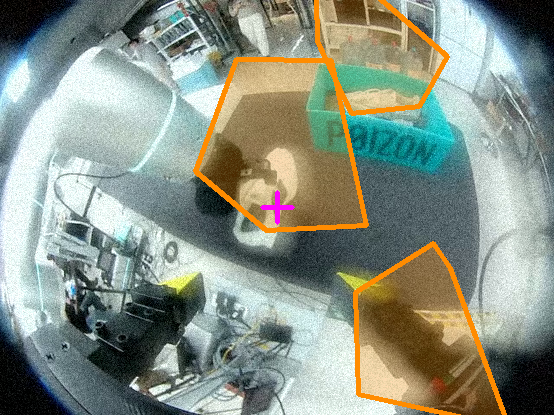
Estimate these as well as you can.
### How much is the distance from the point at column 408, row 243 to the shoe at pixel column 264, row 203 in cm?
38.4

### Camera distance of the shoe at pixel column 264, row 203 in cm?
43.5

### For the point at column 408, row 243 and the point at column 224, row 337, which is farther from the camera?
point at column 224, row 337

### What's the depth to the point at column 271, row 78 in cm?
201.4

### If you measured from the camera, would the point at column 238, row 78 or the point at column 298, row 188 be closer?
point at column 298, row 188

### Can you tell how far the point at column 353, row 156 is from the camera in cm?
48.7

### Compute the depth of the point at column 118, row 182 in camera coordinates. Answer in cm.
93.0

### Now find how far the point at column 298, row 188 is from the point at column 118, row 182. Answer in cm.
122.0

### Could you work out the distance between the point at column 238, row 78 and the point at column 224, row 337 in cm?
314.5

